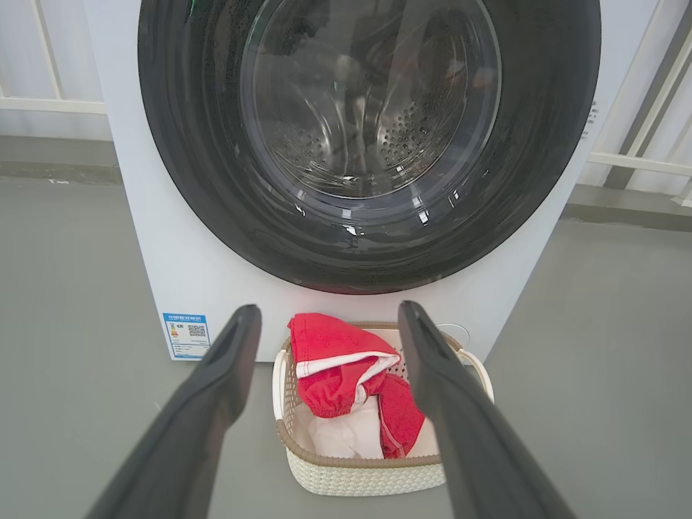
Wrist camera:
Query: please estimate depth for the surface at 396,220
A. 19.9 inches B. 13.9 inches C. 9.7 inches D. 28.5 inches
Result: A
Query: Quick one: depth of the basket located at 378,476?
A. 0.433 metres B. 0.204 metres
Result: A
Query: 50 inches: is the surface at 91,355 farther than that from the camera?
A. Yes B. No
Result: B
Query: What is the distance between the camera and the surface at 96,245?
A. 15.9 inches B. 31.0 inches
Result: B
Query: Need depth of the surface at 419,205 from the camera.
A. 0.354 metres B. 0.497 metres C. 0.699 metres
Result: B
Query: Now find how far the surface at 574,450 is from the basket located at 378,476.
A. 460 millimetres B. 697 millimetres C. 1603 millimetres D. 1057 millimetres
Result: A
